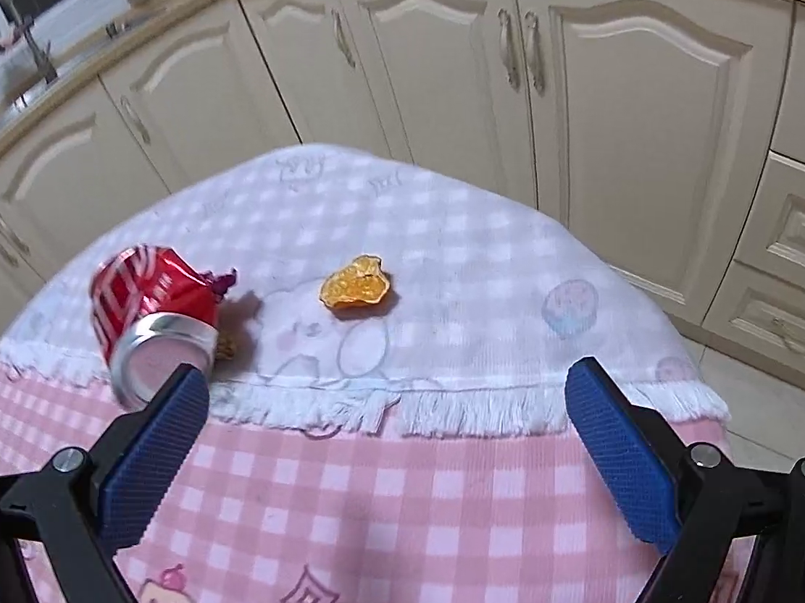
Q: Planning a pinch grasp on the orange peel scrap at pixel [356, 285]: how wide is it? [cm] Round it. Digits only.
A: 4
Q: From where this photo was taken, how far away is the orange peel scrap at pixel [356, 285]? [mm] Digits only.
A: 232
